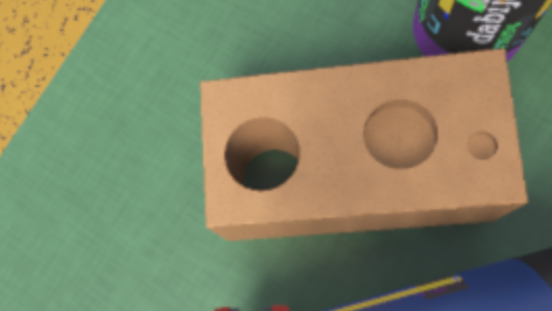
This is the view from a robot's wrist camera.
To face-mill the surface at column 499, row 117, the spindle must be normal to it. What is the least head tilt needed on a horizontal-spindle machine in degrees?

90

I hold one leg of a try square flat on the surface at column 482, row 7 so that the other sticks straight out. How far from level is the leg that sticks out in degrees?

0

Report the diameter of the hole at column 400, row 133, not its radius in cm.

2.4

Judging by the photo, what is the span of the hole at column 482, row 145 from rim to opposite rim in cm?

0.9

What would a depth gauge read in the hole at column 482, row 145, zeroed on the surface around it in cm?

0.3

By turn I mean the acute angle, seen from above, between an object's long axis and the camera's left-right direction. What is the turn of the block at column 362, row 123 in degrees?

4

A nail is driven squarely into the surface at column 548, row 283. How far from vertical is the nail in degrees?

49

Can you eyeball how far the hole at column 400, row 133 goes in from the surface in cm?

0.7

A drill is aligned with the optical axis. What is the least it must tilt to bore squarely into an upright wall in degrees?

74

